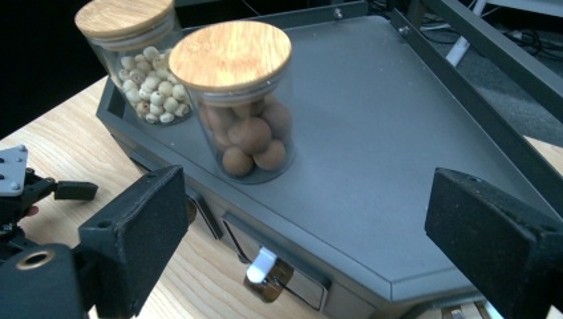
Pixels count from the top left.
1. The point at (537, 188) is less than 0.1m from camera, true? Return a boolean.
false
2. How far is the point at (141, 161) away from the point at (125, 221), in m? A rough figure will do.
0.19m
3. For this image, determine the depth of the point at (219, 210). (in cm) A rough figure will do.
21cm
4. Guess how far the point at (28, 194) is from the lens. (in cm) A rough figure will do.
28cm
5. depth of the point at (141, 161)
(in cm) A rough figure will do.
23cm
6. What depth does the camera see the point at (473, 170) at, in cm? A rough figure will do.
20cm
